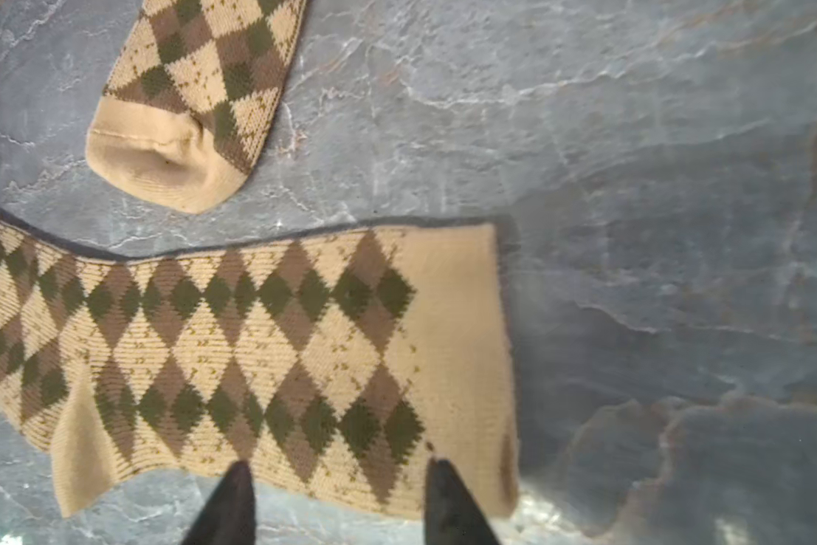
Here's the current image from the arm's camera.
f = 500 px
Query: Tell me the gap between the fingertips and the tan-brown argyle sock at x=314, y=357. No need to be exact.
Result: Roughly 65 millimetres
